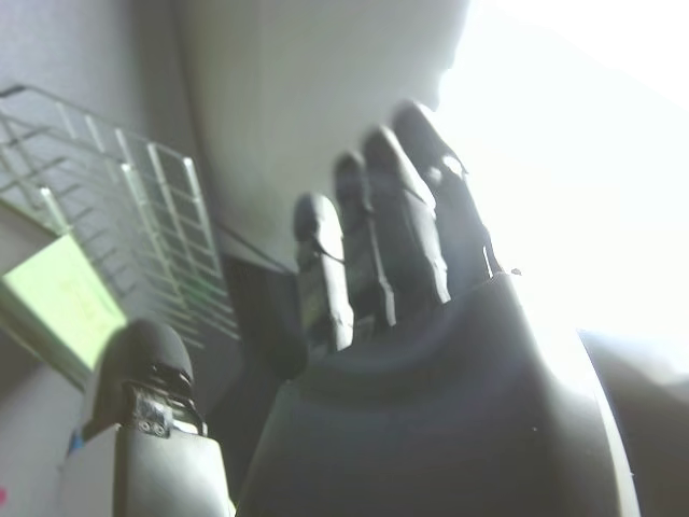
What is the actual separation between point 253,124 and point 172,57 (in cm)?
9.1

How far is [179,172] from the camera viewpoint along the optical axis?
39.2 cm

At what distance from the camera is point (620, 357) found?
18.97 inches

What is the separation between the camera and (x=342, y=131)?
36.2 centimetres

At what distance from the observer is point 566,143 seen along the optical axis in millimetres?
328

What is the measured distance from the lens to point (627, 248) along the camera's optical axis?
0.384 m

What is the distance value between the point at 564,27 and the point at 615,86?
0.221 ft

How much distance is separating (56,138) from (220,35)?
0.169m

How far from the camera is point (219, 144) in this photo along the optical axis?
40.2 cm

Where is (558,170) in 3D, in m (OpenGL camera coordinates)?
(0.192, 0.097, -0.346)

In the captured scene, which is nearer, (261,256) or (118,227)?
(118,227)

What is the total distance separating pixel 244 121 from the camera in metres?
0.378

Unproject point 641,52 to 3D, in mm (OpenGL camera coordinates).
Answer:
(220, 172, -271)

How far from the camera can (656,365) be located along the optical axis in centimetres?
47.8

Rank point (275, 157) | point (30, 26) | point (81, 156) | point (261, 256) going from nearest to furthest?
point (30, 26) → point (81, 156) → point (275, 157) → point (261, 256)

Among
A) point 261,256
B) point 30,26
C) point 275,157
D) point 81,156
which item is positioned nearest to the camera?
point 30,26

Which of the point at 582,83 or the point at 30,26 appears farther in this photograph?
the point at 582,83

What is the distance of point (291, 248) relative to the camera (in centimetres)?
48.5

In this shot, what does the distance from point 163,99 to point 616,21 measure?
397mm

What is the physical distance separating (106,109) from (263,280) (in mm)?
306

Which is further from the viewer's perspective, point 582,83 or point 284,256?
point 284,256

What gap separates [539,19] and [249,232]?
1.305 feet

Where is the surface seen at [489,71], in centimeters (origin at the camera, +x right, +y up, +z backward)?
(10.8, 17.0, -30.1)
